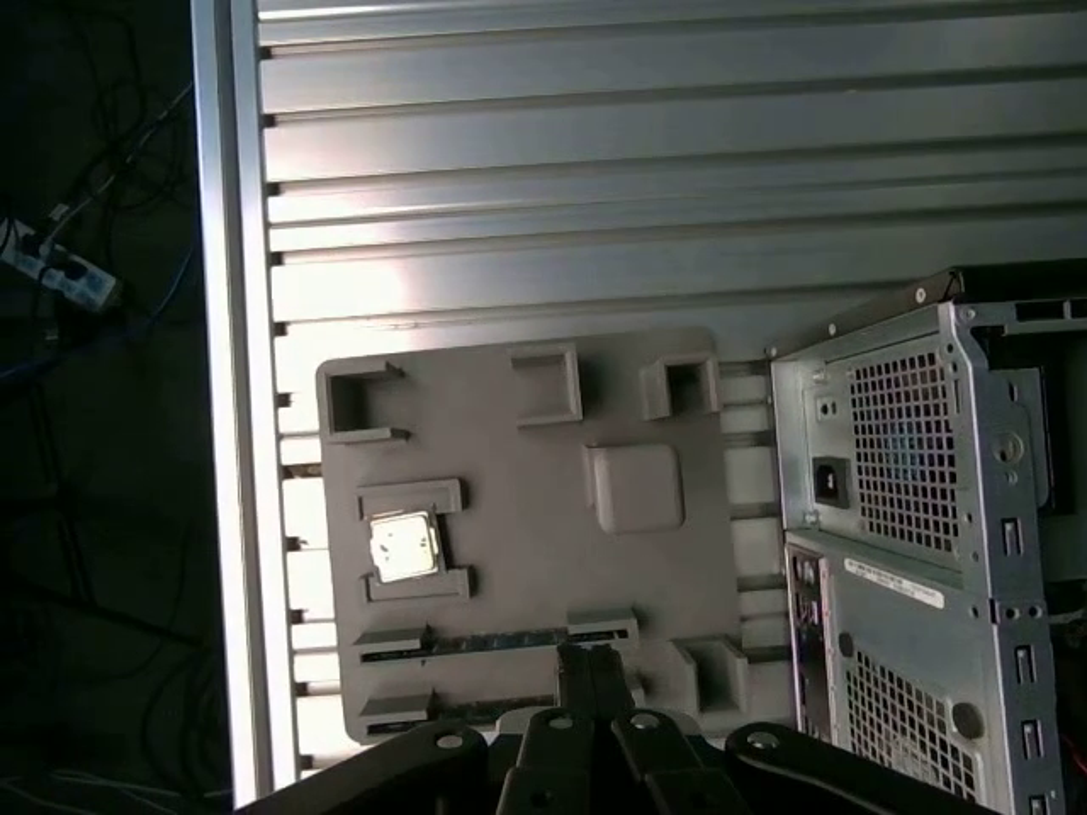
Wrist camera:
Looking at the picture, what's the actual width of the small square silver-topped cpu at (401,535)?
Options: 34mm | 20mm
34mm

